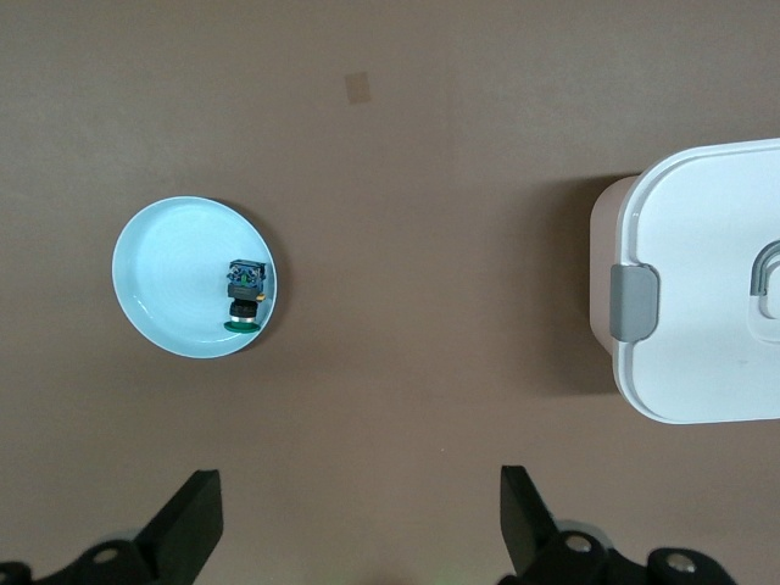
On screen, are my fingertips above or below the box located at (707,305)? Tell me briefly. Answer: The fingertips appear below the box located at (707,305) in the frame.
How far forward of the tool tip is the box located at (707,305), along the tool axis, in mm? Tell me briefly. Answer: About 225 mm, forward only.
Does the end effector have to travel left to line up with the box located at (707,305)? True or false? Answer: False.
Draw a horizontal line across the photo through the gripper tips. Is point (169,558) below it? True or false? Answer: True.
